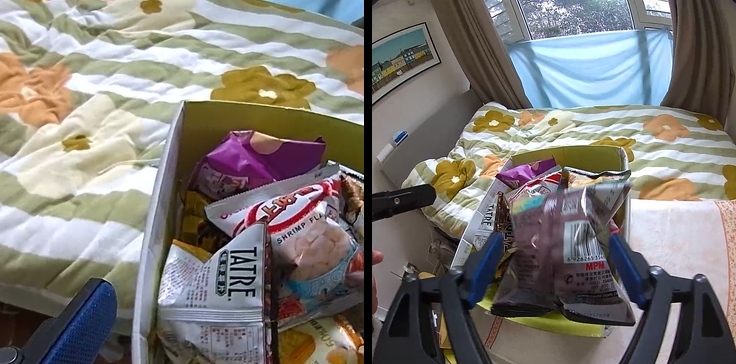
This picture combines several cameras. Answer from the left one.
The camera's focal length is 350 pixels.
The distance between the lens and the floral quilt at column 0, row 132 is 65.7 cm.
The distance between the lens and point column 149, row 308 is 23.6 cm.
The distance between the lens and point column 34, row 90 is 75.8 cm.
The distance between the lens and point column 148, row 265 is 24.4 cm.
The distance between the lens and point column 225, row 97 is 80.1 cm.
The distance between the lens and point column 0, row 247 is 52.4 cm.
